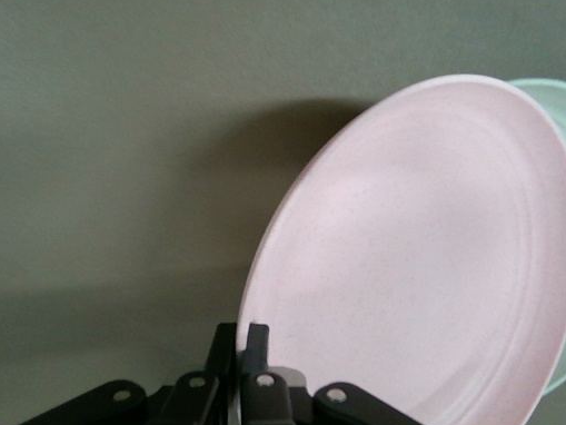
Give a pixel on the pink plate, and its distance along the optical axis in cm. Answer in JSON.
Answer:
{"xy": [432, 267], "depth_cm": 24.0}

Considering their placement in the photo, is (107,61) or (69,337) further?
(69,337)

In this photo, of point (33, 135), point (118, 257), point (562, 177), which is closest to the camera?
point (33, 135)

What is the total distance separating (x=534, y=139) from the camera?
0.220 meters

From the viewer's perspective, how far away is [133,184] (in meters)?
0.199

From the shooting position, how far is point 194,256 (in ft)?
0.705

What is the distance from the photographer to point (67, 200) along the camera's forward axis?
0.192 meters

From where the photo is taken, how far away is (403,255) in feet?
0.762

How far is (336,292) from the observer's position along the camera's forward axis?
0.221 m

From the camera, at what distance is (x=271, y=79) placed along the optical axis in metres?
0.205

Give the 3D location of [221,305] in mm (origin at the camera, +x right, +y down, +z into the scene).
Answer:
(-32, 48, 225)

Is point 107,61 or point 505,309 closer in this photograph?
point 107,61

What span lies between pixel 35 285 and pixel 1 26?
11.4 cm

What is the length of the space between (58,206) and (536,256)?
10.15 inches

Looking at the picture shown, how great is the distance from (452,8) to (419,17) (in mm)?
19

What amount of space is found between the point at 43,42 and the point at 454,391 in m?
0.283

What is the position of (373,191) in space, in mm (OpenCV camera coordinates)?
(44, -10, 214)

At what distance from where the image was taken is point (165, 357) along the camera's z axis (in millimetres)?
223
